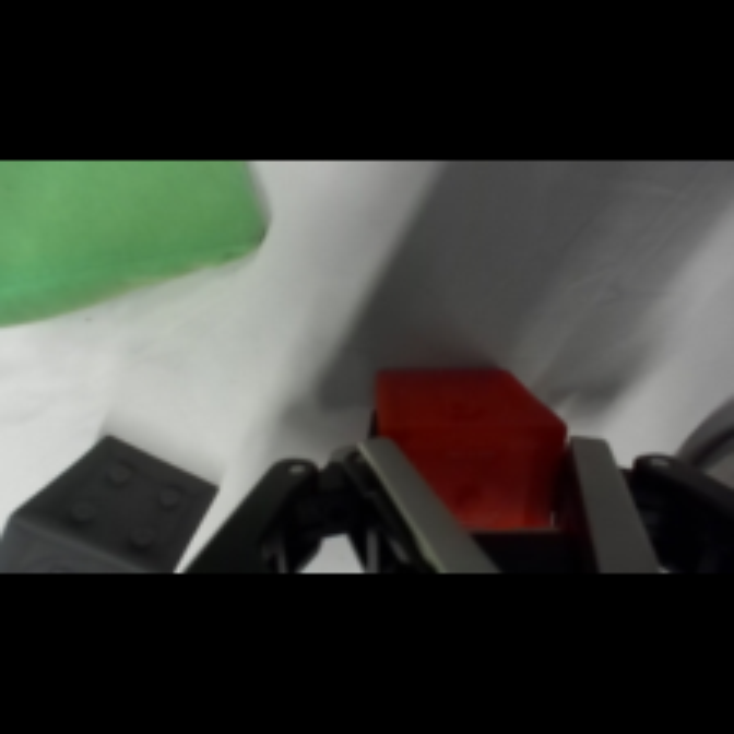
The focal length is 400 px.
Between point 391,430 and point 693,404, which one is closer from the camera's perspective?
point 391,430

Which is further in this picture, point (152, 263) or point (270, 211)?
point (270, 211)

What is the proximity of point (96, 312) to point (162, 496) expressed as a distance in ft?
0.264

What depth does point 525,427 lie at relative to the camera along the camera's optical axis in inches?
4.57

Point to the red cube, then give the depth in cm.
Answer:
(473, 447), 11.7 cm

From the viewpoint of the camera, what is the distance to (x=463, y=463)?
11.9cm

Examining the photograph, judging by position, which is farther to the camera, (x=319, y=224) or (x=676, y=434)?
(x=676, y=434)

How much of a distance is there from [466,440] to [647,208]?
0.376 feet

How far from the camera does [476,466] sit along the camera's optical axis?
11.8 centimetres

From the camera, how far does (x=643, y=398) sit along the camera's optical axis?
17.3 cm

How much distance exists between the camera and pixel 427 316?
0.161 metres

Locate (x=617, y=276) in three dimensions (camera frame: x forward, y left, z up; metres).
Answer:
(0.156, -0.098, 0.038)

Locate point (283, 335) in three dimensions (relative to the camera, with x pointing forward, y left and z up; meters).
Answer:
(0.163, 0.035, 0.015)

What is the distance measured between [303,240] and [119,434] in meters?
0.119

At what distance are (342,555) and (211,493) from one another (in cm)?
7.3

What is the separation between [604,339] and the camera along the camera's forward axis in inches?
6.46

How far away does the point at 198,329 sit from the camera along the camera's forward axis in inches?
6.36

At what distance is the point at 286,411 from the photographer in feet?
0.572
